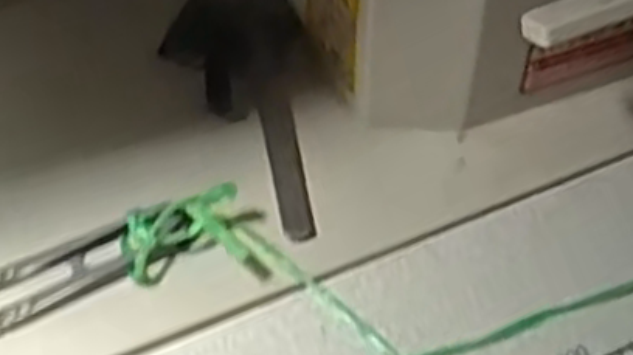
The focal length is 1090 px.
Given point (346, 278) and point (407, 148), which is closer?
point (346, 278)

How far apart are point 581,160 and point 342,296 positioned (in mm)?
105

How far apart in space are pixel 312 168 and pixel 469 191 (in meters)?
0.057

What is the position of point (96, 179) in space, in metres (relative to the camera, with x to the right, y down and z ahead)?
(-0.079, 0.001, 0.396)

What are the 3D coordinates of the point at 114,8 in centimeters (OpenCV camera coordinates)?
(-8.1, -6.7, 44.1)

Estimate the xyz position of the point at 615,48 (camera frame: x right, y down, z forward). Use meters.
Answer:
(0.111, -0.048, 0.403)

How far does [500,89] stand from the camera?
39.3 cm

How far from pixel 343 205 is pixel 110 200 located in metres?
0.082

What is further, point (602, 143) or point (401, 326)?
point (602, 143)

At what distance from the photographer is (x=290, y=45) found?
42.6 cm

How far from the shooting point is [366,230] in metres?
0.377

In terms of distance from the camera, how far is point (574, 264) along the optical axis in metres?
0.369

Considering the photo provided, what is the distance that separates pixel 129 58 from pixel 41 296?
4.25 inches

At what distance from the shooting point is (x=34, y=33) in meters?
0.436

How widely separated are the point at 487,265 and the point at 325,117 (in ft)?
0.279

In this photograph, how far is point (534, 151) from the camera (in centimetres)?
40.1

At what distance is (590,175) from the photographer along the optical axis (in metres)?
0.390

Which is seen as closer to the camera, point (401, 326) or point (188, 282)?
point (401, 326)

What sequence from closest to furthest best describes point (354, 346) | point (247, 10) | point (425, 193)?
point (354, 346) → point (425, 193) → point (247, 10)

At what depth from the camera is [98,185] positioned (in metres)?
0.394

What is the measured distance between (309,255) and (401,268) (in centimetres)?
3.2

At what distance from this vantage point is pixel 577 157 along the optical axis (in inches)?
15.60

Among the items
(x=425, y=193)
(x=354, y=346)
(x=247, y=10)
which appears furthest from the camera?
(x=247, y=10)
